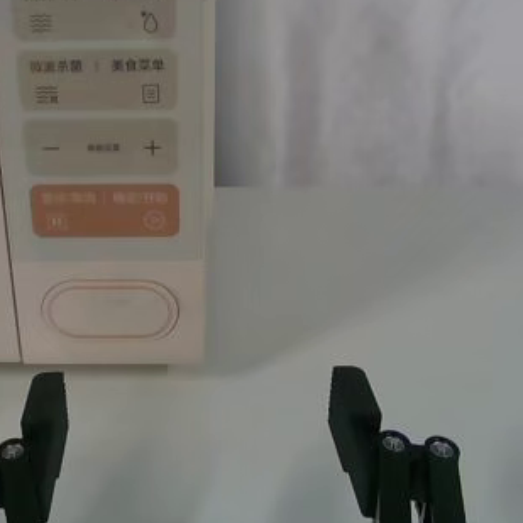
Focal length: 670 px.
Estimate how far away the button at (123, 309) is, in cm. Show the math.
Real span ≈ 5.7 cm
Edge pixels: (43, 309), (178, 309)
Span in the image = 178 - 43 = 135 px
Distance from the camera = focal length × real span / span in the image = 670 × 5.7 / 135 = 28.3 cm
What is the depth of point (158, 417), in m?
0.281
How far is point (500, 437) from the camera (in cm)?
27.0
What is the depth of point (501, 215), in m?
0.457
